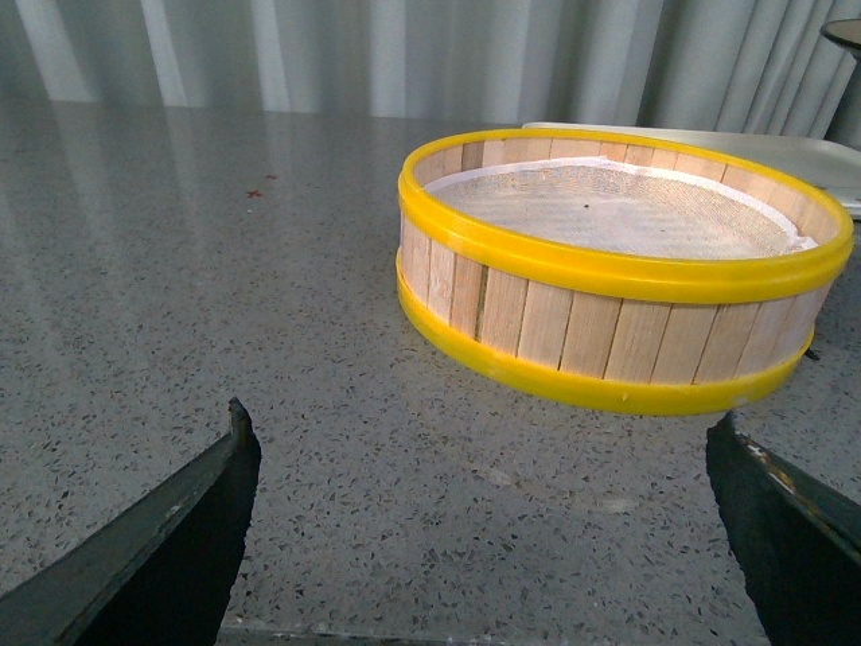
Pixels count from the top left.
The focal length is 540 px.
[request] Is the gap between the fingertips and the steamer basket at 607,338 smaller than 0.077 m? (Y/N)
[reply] N
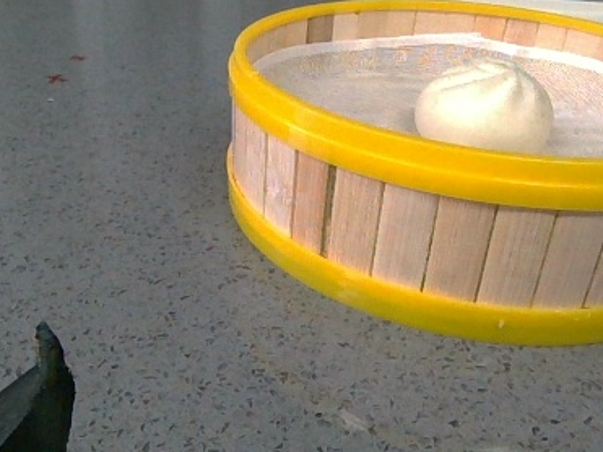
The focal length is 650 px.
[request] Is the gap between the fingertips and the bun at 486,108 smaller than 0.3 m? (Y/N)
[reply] Y
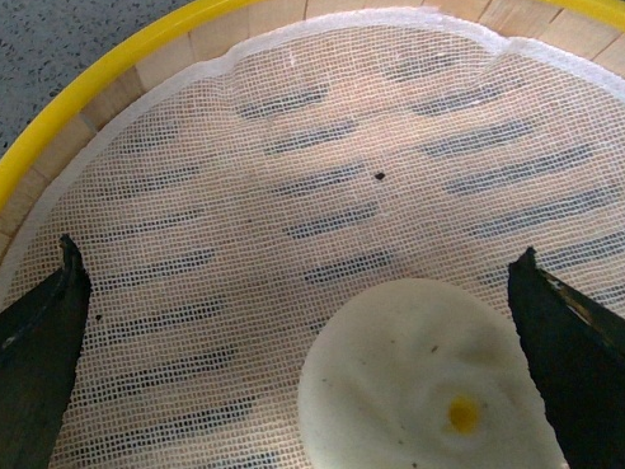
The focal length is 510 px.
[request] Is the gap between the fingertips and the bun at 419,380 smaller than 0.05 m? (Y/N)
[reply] Y
